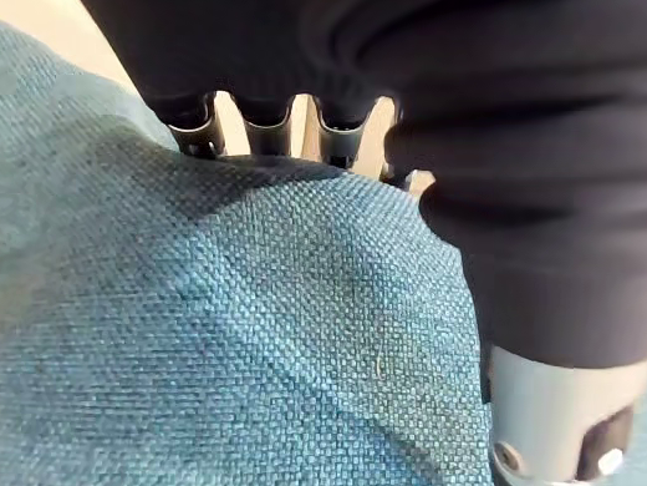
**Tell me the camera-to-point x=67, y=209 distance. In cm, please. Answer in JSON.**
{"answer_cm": 15.0}

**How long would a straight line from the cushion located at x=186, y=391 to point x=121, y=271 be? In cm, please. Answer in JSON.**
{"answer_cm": 4.8}

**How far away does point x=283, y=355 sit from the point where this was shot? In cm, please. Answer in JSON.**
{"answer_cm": 12.0}

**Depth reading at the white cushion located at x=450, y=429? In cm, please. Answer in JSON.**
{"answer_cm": null}

